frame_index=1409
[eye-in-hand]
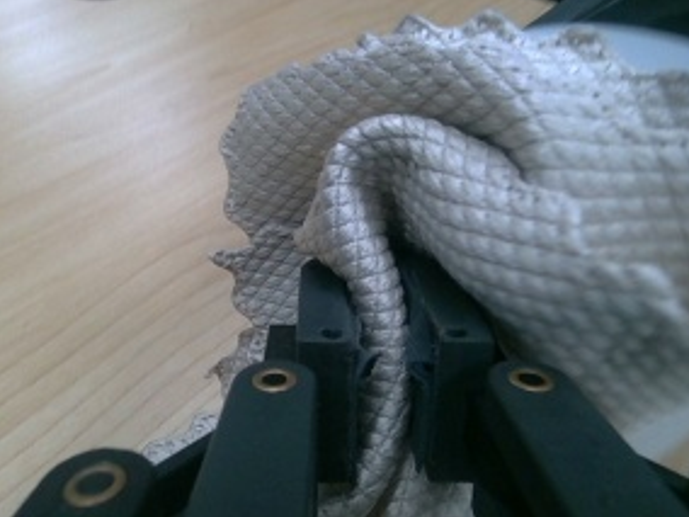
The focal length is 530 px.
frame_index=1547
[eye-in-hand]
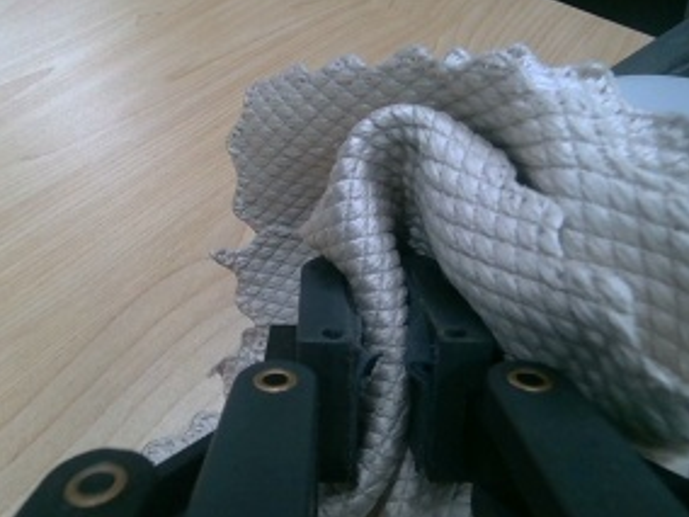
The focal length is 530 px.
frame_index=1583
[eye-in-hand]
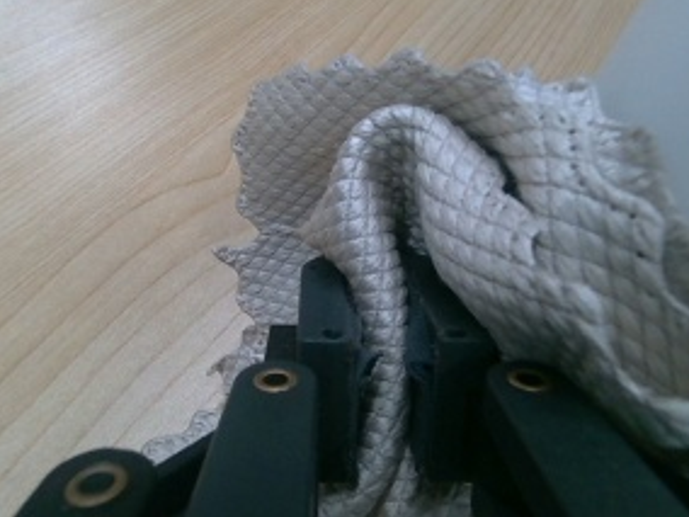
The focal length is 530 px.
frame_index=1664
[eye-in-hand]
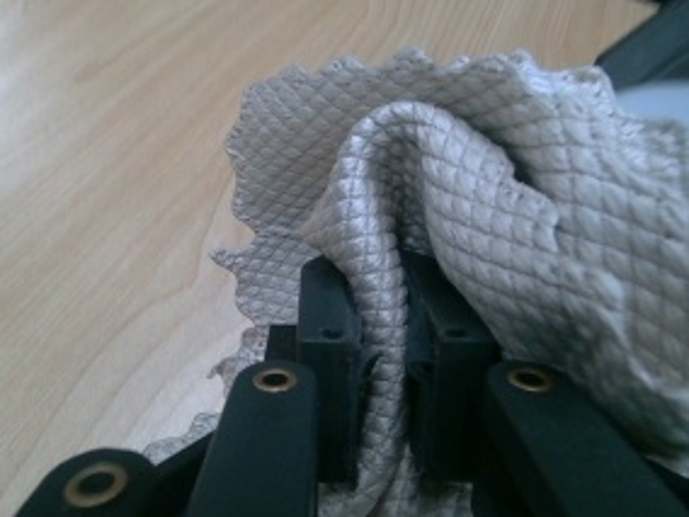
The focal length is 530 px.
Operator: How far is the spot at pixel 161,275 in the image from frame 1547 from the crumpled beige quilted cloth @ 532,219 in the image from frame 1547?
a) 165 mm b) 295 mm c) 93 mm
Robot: a
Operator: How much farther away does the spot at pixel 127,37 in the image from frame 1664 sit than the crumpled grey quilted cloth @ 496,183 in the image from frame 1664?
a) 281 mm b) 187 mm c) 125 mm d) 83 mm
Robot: b
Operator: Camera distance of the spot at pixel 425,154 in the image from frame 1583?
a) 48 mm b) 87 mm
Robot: b
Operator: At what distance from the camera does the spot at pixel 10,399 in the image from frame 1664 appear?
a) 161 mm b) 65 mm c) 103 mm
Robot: a
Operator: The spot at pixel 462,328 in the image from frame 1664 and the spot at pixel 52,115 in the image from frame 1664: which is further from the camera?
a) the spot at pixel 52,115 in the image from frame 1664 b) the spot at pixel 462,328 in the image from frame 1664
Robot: a
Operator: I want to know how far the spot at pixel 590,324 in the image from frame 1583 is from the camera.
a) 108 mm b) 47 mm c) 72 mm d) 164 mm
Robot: c
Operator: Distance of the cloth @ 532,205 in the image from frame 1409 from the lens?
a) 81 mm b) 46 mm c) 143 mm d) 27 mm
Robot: a
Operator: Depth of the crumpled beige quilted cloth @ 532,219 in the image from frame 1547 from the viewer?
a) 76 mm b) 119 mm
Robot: a
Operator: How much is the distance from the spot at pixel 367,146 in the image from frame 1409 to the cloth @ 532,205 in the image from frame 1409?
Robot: 29 mm
